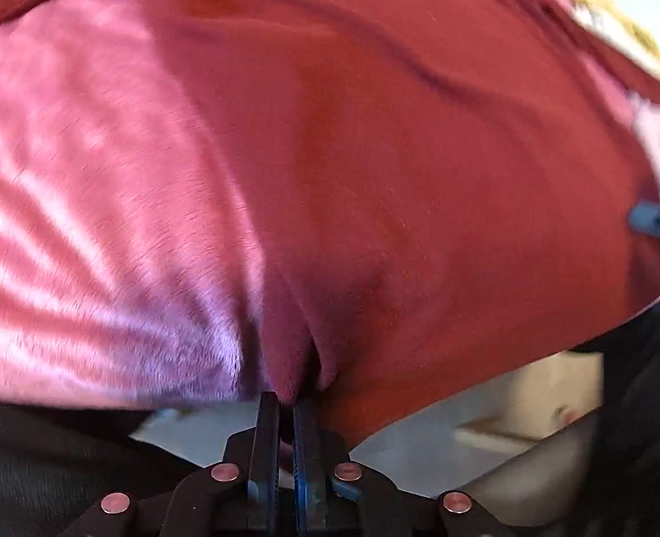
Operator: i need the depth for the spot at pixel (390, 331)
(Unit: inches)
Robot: approximately 4.8 inches
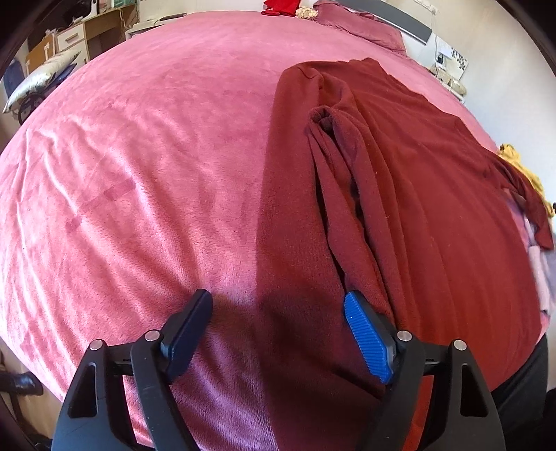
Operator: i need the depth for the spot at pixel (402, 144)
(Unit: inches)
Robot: approximately 7.6 inches
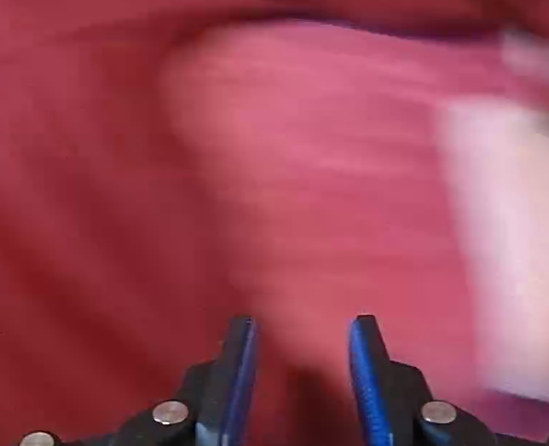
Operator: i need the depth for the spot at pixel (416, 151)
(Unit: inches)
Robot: approximately 9.4 inches
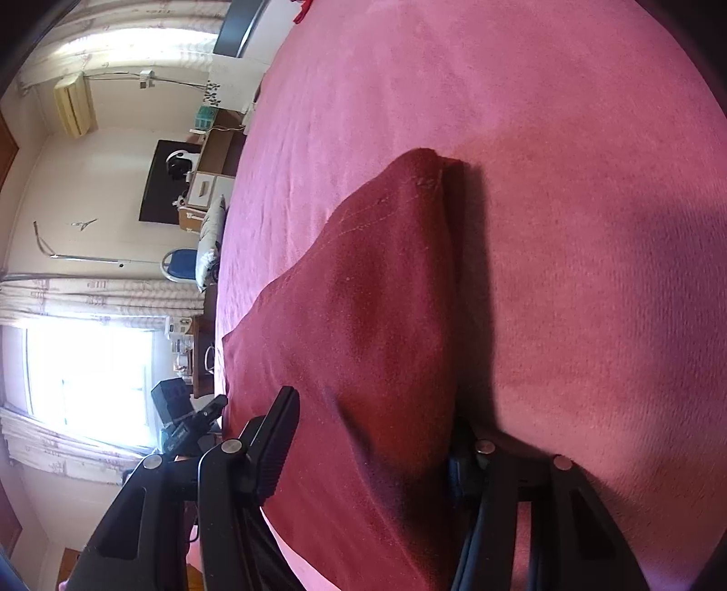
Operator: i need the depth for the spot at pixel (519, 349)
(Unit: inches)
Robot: approximately 3.0 inches
